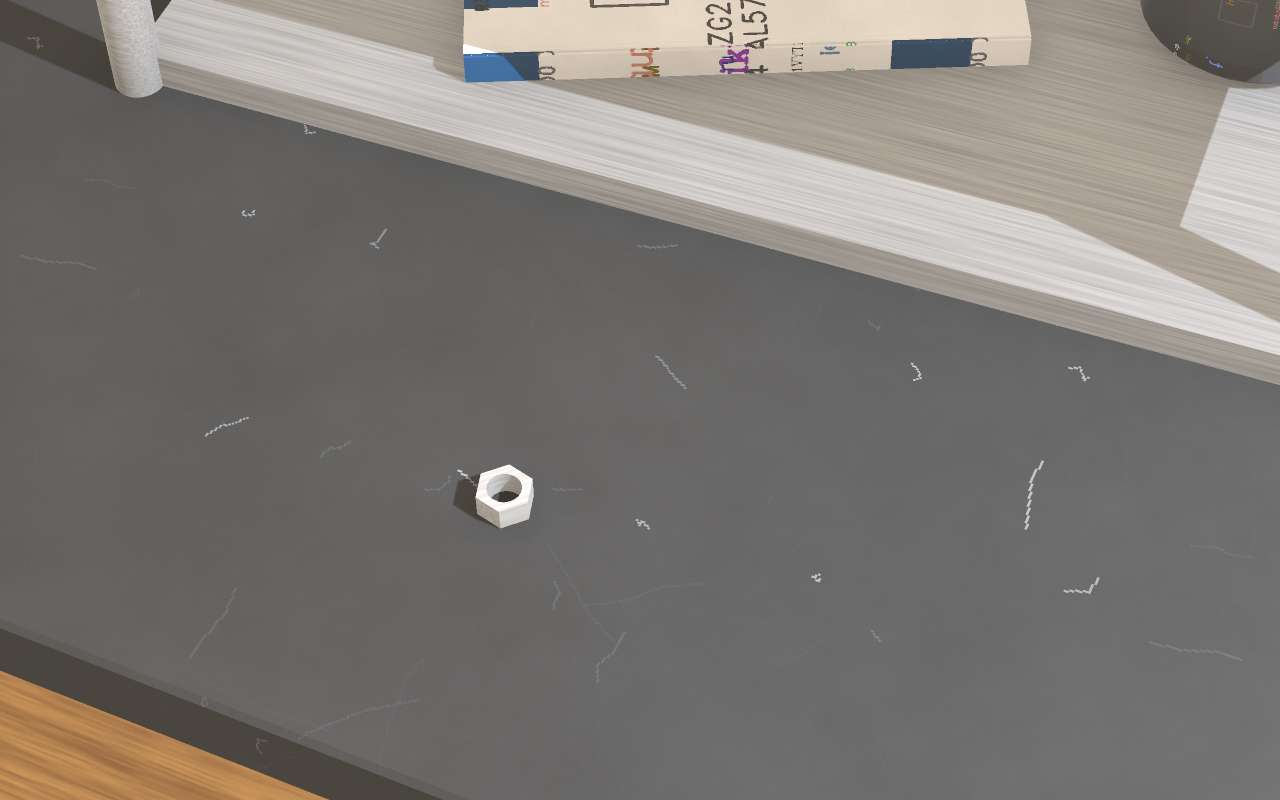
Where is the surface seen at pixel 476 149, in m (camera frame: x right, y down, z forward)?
(-0.055, -0.085, 0.923)

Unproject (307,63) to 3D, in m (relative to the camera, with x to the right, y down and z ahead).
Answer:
(-0.115, -0.116, 0.947)

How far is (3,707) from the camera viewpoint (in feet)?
5.614

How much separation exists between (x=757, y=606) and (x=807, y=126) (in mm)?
190

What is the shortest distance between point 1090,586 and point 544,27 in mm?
276

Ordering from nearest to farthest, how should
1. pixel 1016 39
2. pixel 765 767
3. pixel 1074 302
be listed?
pixel 765 767
pixel 1074 302
pixel 1016 39

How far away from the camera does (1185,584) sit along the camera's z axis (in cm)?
81.5

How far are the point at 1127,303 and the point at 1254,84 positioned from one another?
11.3cm

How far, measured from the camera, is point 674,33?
3.067 ft

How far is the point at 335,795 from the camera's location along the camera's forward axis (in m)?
0.801

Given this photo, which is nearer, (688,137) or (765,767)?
(765,767)

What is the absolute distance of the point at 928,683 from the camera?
0.794 m

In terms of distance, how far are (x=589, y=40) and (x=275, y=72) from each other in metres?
0.109

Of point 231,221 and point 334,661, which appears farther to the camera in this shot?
point 231,221

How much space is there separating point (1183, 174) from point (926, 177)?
0.279 feet

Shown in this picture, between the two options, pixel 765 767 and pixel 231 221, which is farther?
pixel 231 221

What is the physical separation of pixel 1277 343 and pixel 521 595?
0.822ft

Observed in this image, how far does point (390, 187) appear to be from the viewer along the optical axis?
36.47 inches

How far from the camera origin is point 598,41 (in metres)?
0.933

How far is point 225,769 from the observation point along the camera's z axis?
66.12 inches

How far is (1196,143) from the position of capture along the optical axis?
3.001 feet

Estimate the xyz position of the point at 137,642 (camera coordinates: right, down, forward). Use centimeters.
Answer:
(-14.8, 7.2, 80.8)

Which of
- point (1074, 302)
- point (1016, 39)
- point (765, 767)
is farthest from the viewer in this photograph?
point (1016, 39)
